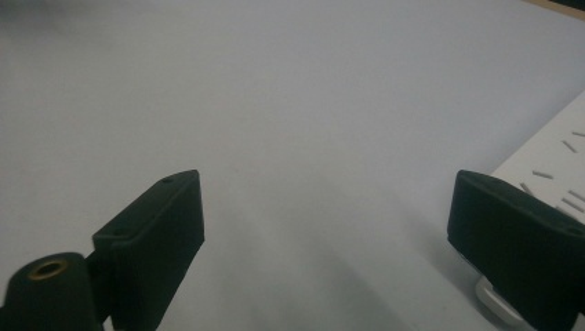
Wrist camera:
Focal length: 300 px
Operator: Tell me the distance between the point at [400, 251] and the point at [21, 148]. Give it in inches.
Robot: approx. 8.3 inches
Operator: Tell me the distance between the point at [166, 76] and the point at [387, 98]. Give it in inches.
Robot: approx. 6.3 inches
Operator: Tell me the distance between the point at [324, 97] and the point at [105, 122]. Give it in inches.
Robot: approx. 5.6 inches
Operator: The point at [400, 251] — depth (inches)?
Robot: approx. 5.2 inches
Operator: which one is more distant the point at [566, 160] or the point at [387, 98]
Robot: the point at [387, 98]
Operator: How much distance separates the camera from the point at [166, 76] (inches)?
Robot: approx. 8.7 inches
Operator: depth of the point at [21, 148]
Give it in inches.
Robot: approx. 6.7 inches
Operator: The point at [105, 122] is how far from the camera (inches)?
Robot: approx. 7.3 inches
